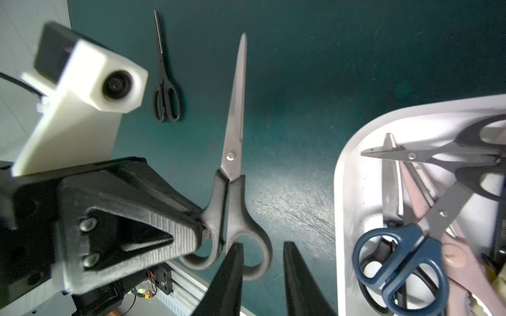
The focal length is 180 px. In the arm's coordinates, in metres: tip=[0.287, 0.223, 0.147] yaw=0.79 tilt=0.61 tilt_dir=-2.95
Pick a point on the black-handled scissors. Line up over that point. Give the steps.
Black-handled scissors: pixel (234, 131)
Going straight down, the gripper lands at: (270, 240)
Error right in the picture ≈ -0.020 m
Error up in the picture ≈ 0.063 m
Picture right, in the arm's axes = (cos(yaw), sin(yaw)) = (cos(0.79), sin(0.79)) = (0.704, 0.710)
Picture up, in the arm's axes = (-sin(yaw), cos(yaw)) = (-0.710, 0.704)
Move = error right * picture right + error up * picture up = -0.020 * (0.704, 0.710) + 0.063 * (-0.710, 0.704) = (-0.059, 0.030) m
New position = tip + move = (0.287, 0.223) + (-0.059, 0.030) = (0.228, 0.253) m
Distance to move = sqrt((-0.059)^2 + 0.030^2) = 0.066 m
Already lined up (within 0.02 m)? 0.066 >= 0.02, so no
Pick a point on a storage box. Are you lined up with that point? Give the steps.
Storage box: pixel (340, 178)
Going straight down, the gripper lands at: (270, 240)
Error right in the picture ≈ 0.033 m
Error up in the picture ≈ 0.030 m
Picture right, in the arm's axes = (cos(yaw), sin(yaw)) = (cos(0.79), sin(0.79)) = (0.704, 0.710)
Picture up, in the arm's axes = (-sin(yaw), cos(yaw)) = (-0.710, 0.704)
Move = error right * picture right + error up * picture up = 0.033 * (0.704, 0.710) + 0.030 * (-0.710, 0.704) = (0.002, 0.045) m
New position = tip + move = (0.287, 0.223) + (0.002, 0.045) = (0.289, 0.268) m
Distance to move = sqrt(0.002^2 + 0.045^2) = 0.045 m
Lined up (within 0.02 m)? 0.045 >= 0.02, so no
